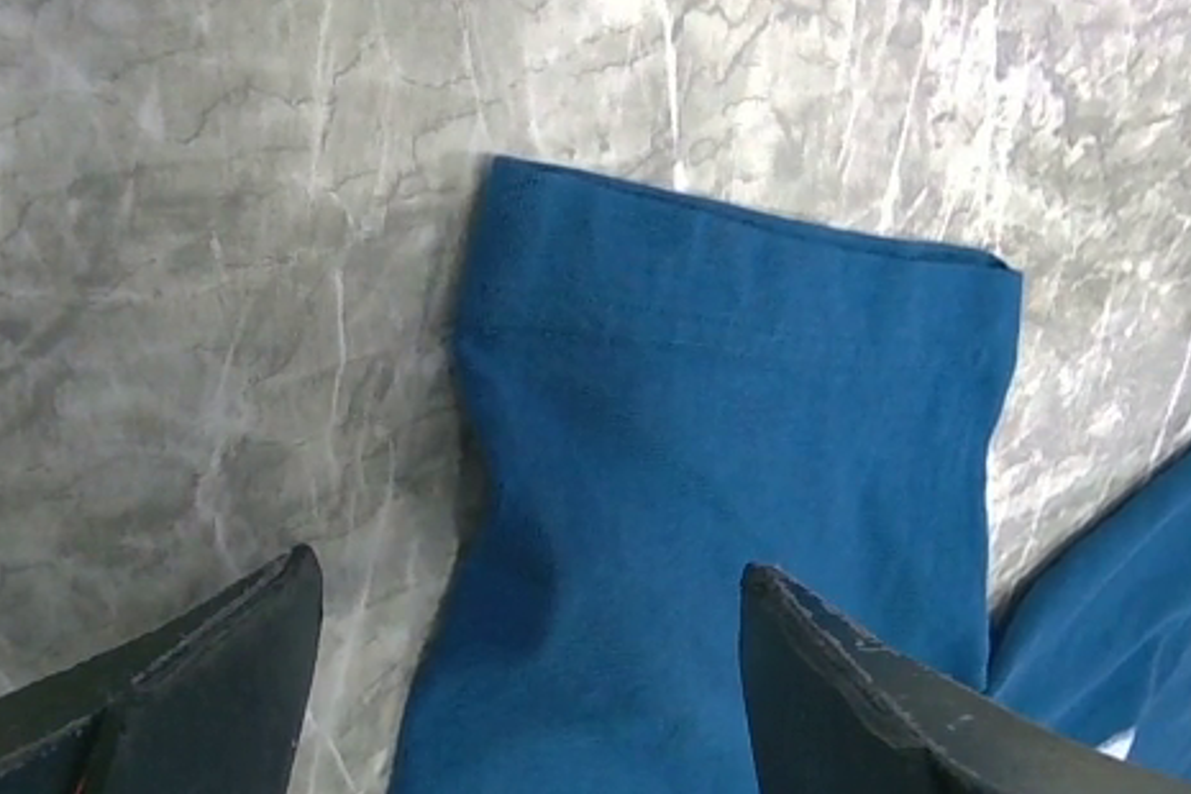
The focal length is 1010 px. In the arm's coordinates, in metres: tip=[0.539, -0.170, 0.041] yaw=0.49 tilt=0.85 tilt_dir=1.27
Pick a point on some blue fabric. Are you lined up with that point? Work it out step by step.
Blue fabric: pixel (708, 390)
Where the gripper would land if lowered vertically: (440, 532)
Offset right in the image ≈ 0.058 m
Offset up in the image ≈ 0.015 m
Image right, in the arm's axes = (cos(yaw), sin(yaw)) = (cos(0.49), sin(0.49)) = (0.882, 0.471)
Image up, in the arm's axes = (-sin(yaw), cos(yaw)) = (-0.471, 0.882)
Move = offset right * image right + offset up * image up = 0.058 * (0.882, 0.471) + 0.015 * (-0.471, 0.882) = (0.044, 0.041) m
Goal = tip + move = (0.539, -0.170) + (0.044, 0.041) = (0.583, -0.129) m
Length of the move = sqrt(0.044^2 + 0.041^2) = 0.060 m
Lined up (within 0.02 m)? 0.060 >= 0.02, so no
